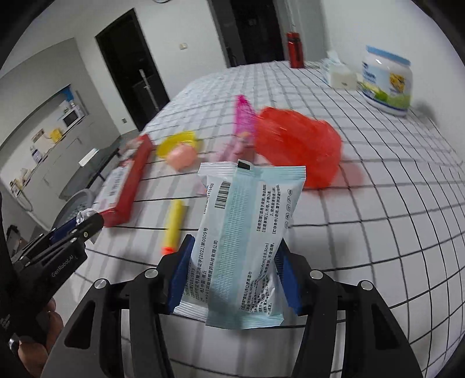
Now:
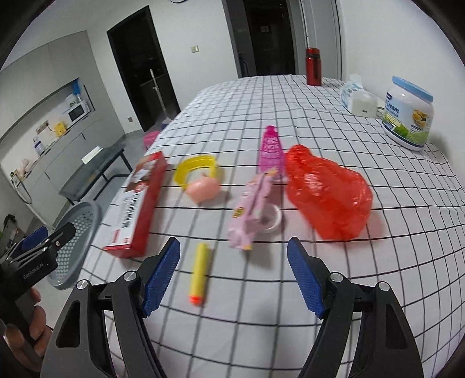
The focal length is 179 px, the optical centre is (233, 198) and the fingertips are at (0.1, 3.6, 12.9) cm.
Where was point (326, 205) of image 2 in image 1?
[295, 153]
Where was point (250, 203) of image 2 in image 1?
[220, 158]
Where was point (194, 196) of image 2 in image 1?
[173, 164]
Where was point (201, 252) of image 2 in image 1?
[176, 207]
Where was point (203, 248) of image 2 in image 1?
[177, 205]
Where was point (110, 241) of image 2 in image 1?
[98, 209]
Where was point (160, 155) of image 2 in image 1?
[147, 137]
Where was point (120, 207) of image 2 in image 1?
[108, 182]
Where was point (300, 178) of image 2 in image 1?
[268, 132]
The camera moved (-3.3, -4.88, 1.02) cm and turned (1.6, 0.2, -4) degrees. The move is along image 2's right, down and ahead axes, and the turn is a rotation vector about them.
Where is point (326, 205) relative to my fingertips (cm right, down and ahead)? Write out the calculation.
Same point in image 1: (295, 153)
Lens distortion: too large to triangulate
Estimated depth ≈ 15.0 cm
Right of the camera ≈ 8.5 cm
Down from the camera ≈ 0.7 cm
Offset = (right, down, depth) − fingertips = (8.5, 0.7, 15.0) − (0.1, 3.6, 12.9) = (8.4, -2.9, 2.1) cm
Would closing now pinch that exact spot? no
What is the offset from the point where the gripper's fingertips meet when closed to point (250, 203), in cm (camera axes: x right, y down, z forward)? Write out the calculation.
Same point in image 1: (220, 158)
Lens distortion: small
Corrected for the turn = (220, 158) rotated by (-1.6, -0.2, 4) degrees = (222, 162)
Disparity in y = 162 − 203 = -41 px
Pixels from centre = 162 − 198 = -36 px
Depth = (focal length × move down − pixels from centre × move ahead) / disparity = (179 × (-4.88) − (-36) × 1.02) / (-41) = (-873.52 − (-36.72)) / (-41) = -836.8 / (-41) = 20.4 cm
Right of the camera = (x − centre x) × depth / focal length = (250 − 233) × 20.4 / 179 = 1.9 cm
Down from the camera = (y − centre y) × depth / focal length = (203 − 198) × 20.4 / 179 = 0.6 cm
Offset = (right, down, depth) − fingertips = (1.9, 0.6, 20.4) − (0.1, 3.6, 12.9) = (1.8, -3.0, 7.5) cm
Would closing now pinch that exact spot? no
